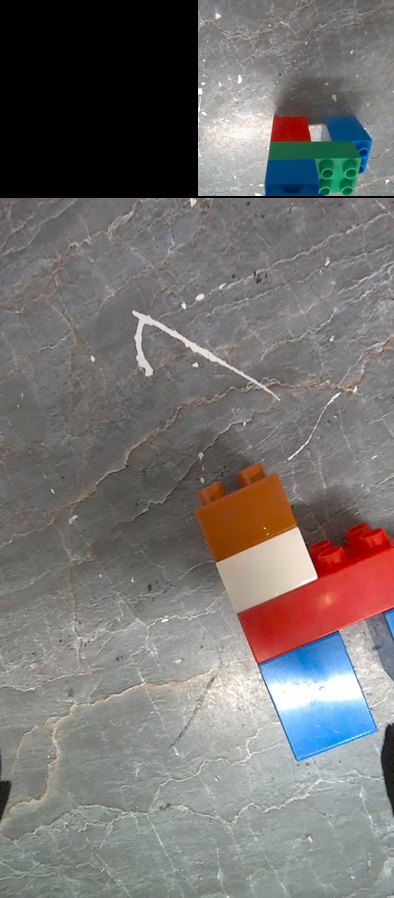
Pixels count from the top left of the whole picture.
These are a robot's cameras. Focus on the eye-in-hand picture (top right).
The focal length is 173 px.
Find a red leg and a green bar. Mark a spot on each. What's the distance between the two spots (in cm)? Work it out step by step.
Red leg: pixel (291, 130), depth ≈ 14.6 cm
Green bar: pixel (312, 150), depth ≈ 11.8 cm
Gap in the image plane ≈ 1.9 cm
Depth gap = 14.6 - 11.8 = 2.8 cm
Total distance = sqrt(gap in the image plane^2 + depth gap^2) = sqrt(1.9^2 + 2.8^2) = 3.4 cm
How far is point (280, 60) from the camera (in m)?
0.142
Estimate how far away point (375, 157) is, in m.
0.192
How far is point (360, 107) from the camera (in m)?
0.164
